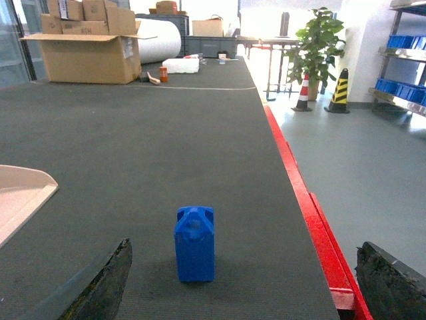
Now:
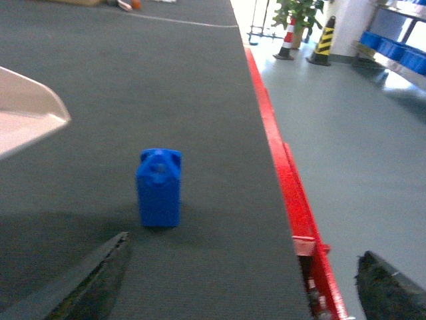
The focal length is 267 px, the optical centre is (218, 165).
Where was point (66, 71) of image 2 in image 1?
[106, 140]
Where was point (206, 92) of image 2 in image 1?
[231, 150]
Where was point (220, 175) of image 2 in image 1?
[251, 228]
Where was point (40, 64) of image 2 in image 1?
[86, 136]
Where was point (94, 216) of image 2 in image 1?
[135, 273]
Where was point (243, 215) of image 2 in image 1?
[276, 267]
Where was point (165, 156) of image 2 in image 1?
[199, 213]
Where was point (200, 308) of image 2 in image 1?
out of view
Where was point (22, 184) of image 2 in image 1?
[71, 244]
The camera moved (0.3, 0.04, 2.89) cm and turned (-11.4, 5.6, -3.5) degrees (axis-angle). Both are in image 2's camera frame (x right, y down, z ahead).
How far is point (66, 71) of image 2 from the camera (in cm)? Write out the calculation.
In image 1: (106, 140)
Lens distortion: small
Corrected for the turn = (106, 140) rotated by (11.4, -5.6, 3.5) degrees = (72, 74)
Disparity in x = 72 − 66 = 6 px, too small to triangulate
Depth ≈ 67.6 cm
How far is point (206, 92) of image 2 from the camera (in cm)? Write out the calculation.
In image 1: (231, 150)
Lens distortion: small
Corrected for the turn = (231, 150) rotated by (11.4, -5.6, 3.5) degrees = (207, 95)
Disparity in y = 95 − 92 = 3 px, too small to triangulate
Depth ≈ 67.1 cm
